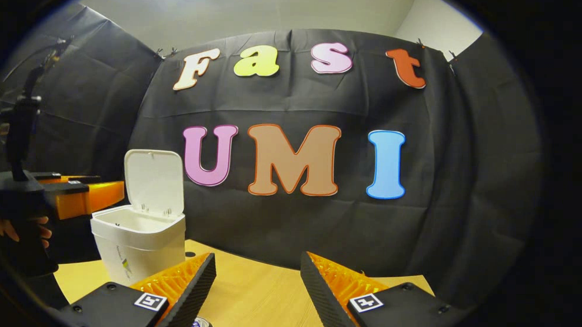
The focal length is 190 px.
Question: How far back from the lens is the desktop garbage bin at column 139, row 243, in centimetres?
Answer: 22.5 centimetres

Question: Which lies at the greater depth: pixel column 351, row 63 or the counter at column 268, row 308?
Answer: pixel column 351, row 63

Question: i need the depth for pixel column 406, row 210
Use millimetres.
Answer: 592 millimetres

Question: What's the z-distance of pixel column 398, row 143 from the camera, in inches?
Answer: 24.8 inches

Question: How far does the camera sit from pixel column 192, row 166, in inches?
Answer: 30.4 inches

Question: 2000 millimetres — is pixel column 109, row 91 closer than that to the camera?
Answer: yes

